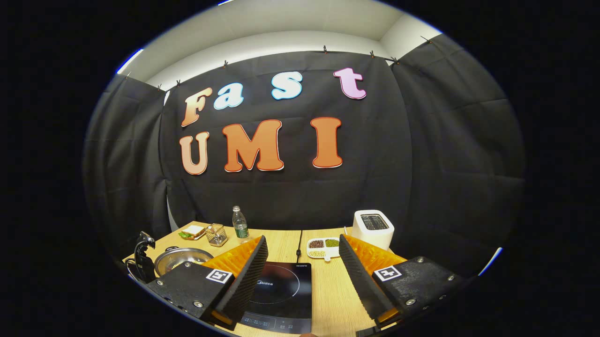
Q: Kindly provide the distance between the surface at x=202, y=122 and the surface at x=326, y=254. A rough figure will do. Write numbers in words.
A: One hundred fourteen centimetres
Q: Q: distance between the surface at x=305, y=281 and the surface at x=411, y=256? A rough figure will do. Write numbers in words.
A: Ninety-one centimetres
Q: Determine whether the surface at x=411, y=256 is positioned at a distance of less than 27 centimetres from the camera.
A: No
